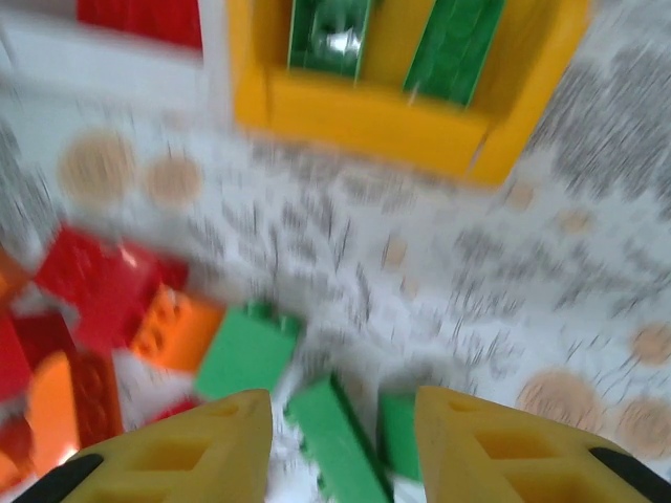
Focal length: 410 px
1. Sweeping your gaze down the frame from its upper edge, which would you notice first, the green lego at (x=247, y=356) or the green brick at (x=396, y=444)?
The green lego.
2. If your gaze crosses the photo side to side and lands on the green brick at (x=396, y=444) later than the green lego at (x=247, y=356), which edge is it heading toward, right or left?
Right.
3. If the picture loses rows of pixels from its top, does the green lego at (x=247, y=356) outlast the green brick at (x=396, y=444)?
No.
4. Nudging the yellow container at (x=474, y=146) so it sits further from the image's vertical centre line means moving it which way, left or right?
Right.
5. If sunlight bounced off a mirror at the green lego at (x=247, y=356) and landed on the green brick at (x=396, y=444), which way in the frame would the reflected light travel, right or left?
Right.
